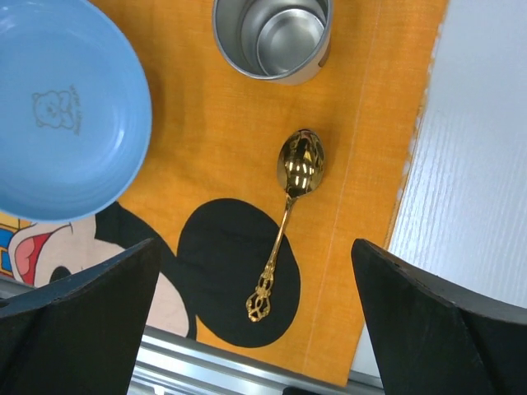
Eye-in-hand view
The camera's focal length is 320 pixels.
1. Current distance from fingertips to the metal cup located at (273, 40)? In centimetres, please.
20.6
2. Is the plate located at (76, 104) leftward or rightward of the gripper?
left
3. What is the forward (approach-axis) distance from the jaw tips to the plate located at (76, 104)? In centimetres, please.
19.5
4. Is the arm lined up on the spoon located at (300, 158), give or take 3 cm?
No
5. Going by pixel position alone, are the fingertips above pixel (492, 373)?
Yes
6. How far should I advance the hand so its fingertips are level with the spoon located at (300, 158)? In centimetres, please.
11.8
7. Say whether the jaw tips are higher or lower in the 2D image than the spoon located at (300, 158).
Lower
